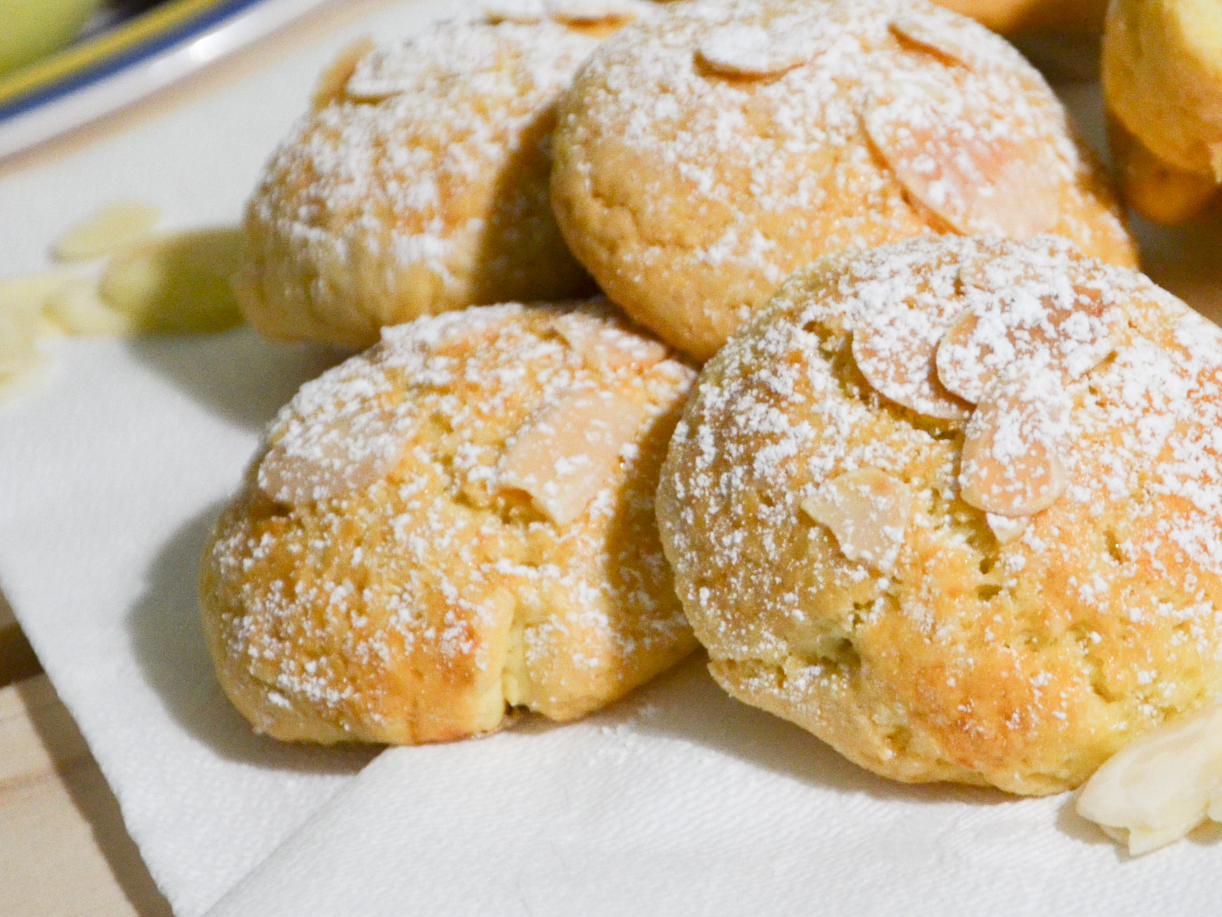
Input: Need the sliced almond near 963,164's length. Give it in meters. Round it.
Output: 0.02 m
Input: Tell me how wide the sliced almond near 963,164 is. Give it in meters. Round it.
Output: 0.01 m
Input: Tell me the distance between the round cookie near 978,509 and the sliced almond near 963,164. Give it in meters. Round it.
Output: 0.05 m
